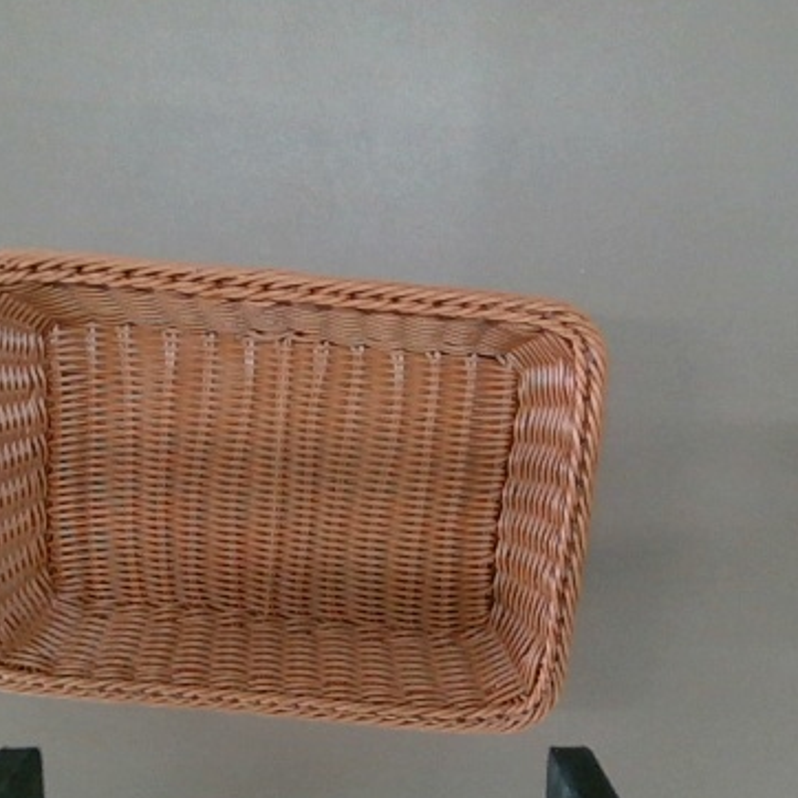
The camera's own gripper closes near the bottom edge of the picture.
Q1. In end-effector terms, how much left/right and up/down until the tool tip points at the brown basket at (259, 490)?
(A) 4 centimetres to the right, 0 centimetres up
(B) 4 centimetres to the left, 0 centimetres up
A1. B

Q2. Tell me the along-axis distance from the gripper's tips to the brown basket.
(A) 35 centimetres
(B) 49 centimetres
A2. A

